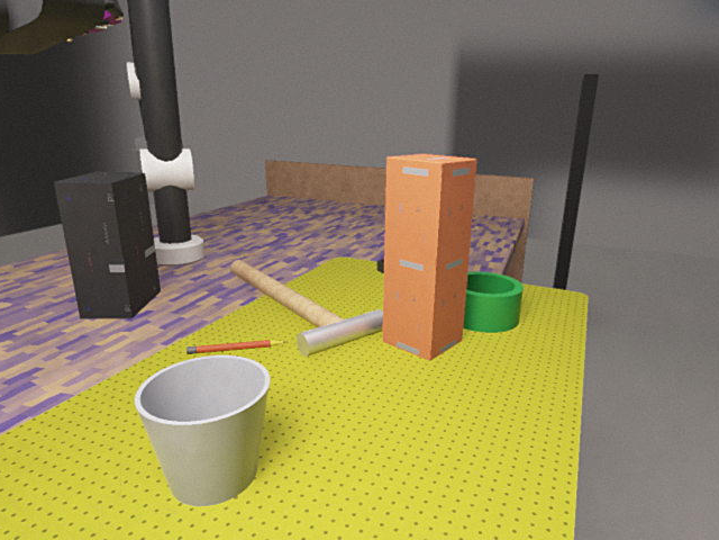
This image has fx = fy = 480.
Q: What's the distance from my viewpoint to the spot at (74,206), in inches? Leave out the unit.
A: 23
Q: Tell me the distance from the viewpoint to the hammer located at (311,314). In inches, please. Leave out the unit.
A: 23
Q: From the camera, how far is the pen located at (233,347), in inches? Leave out the unit.
A: 21
Q: How far is the pen located at (233,347) to the hammer located at (311,314), in inches? Leave out the unit.
A: 4
